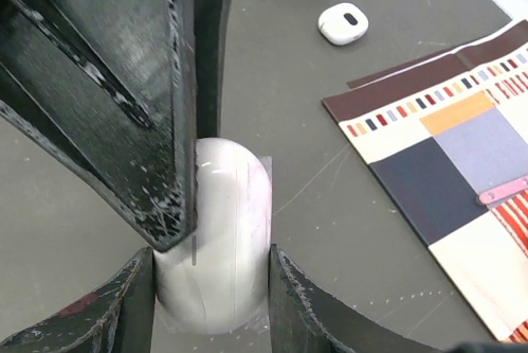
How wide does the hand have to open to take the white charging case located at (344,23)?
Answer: 5.2 centimetres
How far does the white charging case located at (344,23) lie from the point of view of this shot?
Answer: 45.0 centimetres
